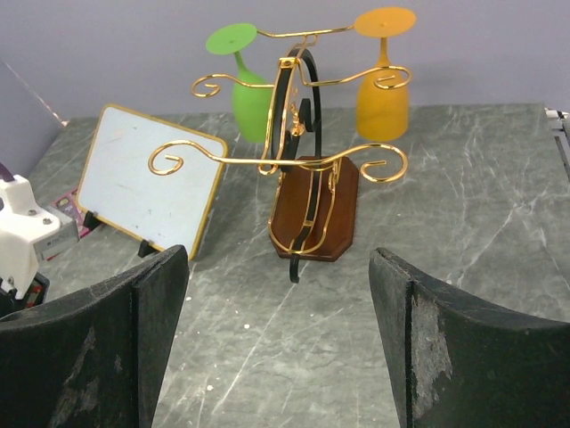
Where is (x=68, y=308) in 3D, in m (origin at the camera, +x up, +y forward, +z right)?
(-0.022, 0.077, -0.050)

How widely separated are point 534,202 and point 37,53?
102.4 cm

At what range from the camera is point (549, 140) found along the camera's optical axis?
2.001 ft

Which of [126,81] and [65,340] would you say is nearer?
[65,340]

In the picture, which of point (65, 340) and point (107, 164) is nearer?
point (65, 340)

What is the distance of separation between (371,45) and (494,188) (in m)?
0.33

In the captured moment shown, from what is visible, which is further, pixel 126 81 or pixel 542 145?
pixel 126 81

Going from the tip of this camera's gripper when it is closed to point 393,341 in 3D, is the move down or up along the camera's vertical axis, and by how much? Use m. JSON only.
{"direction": "down", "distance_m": 0.026}

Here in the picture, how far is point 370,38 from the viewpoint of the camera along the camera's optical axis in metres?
0.62

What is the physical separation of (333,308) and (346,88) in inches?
17.56

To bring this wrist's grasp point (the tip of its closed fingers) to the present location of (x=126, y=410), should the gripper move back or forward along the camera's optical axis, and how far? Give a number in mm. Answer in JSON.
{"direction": "back", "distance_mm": 60}

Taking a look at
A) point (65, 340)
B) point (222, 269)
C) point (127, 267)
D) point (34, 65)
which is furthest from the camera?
point (34, 65)

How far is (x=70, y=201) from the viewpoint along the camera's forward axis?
728mm

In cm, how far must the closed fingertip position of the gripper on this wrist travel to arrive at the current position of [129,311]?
7.1

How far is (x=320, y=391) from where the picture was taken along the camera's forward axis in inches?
17.73

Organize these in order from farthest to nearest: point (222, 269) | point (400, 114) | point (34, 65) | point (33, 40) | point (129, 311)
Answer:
1. point (34, 65)
2. point (33, 40)
3. point (222, 269)
4. point (400, 114)
5. point (129, 311)

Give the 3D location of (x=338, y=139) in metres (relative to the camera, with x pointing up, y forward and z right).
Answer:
(0.144, 0.702, 0.095)

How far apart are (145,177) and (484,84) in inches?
25.56

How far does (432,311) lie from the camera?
0.09m

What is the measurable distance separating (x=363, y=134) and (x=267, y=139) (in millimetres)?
254

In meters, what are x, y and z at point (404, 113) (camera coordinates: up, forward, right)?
(0.146, 0.521, 0.169)

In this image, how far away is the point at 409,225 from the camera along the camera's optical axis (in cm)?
56.5

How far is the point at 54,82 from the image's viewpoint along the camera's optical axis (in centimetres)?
83.0

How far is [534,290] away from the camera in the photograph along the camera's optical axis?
474 mm

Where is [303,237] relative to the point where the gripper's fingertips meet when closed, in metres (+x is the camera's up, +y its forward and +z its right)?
(-0.021, 0.355, 0.020)

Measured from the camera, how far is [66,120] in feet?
3.07

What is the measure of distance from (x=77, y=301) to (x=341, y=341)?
445 mm
